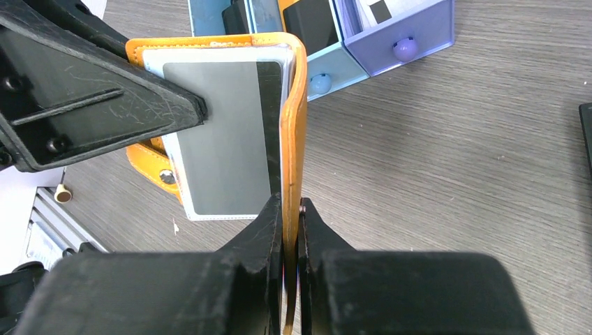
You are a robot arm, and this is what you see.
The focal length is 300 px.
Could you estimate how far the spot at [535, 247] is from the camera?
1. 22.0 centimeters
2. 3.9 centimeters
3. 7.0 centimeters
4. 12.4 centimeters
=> 1
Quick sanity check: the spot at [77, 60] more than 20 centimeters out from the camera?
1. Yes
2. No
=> 2
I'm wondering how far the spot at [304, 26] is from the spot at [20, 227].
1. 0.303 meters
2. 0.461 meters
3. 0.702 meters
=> 3
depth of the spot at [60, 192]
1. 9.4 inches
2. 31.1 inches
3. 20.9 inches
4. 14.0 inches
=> 3
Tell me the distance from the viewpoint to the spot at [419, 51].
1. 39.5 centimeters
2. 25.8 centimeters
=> 2
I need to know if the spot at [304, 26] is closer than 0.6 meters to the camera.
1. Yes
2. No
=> 1
